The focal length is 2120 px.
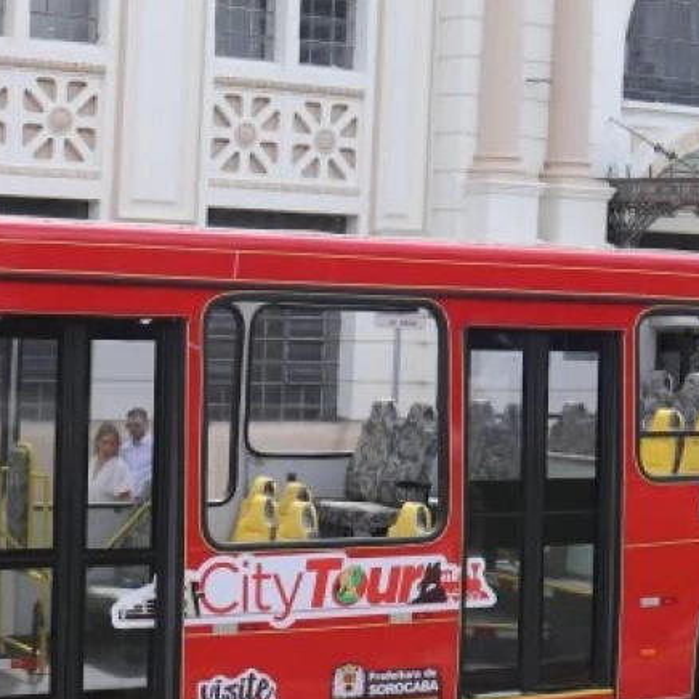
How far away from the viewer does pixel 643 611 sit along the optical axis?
11.7 metres

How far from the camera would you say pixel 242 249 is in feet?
33.5

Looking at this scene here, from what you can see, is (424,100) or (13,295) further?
(424,100)

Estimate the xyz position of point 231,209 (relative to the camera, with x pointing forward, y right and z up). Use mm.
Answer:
(20851, -1160, 1384)

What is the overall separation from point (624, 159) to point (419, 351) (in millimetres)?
12546

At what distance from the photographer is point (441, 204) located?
2195cm

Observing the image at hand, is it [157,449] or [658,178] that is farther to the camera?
[658,178]

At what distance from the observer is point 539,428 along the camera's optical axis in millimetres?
11249

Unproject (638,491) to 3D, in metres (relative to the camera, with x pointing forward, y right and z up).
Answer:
(11.69, 1.56, -0.77)

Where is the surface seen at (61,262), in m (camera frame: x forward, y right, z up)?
(9.66, -1.32, 0.40)

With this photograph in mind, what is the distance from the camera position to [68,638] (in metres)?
9.64

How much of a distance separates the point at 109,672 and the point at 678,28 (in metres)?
16.1

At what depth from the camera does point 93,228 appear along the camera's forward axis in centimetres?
974

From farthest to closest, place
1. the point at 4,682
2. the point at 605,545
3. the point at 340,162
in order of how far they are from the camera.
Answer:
the point at 340,162 > the point at 605,545 > the point at 4,682

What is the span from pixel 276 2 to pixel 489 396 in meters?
10.8

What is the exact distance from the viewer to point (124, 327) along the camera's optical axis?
32.4 feet

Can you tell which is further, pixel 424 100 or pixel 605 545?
pixel 424 100

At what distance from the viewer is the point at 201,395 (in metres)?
9.97

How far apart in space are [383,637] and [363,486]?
0.77 m

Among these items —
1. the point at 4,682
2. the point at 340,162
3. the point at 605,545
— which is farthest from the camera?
the point at 340,162

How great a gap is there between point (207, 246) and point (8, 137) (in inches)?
379

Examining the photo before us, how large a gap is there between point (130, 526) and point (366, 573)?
53.7 inches

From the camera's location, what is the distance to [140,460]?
9.87 metres
